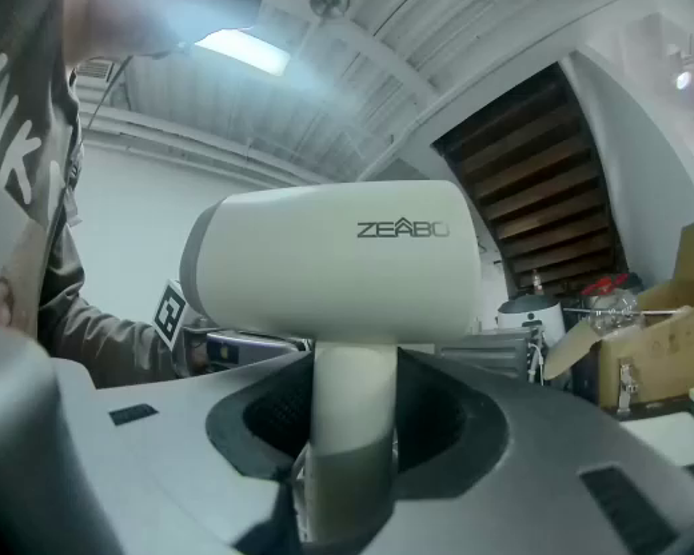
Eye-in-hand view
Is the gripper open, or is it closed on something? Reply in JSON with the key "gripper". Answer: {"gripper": "closed"}
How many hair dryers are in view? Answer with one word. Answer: One
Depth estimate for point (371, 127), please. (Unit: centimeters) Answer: 153.4 centimeters
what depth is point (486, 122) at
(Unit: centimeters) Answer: 115.4 centimeters
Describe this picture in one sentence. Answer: A wrist or gripper camera looks at a pale hair dryer held upright by its handle between grey gripper parts, with a person's arm on the left and stairs and a cardboard box in the background.
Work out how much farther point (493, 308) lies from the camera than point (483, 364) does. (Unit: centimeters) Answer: 294.3 centimeters
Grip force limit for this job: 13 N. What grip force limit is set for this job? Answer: 13 N
